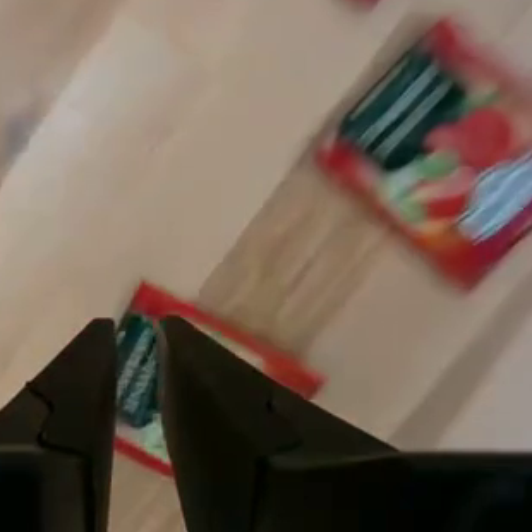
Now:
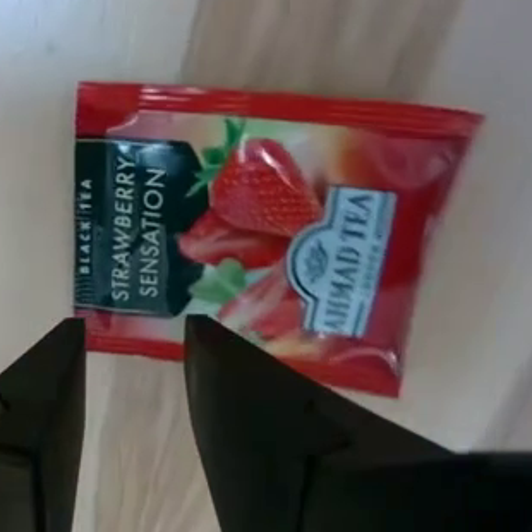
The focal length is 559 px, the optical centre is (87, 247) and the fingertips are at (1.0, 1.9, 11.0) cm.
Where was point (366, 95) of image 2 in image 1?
[283, 345]
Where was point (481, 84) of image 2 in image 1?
[331, 362]
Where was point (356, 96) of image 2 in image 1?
[277, 345]
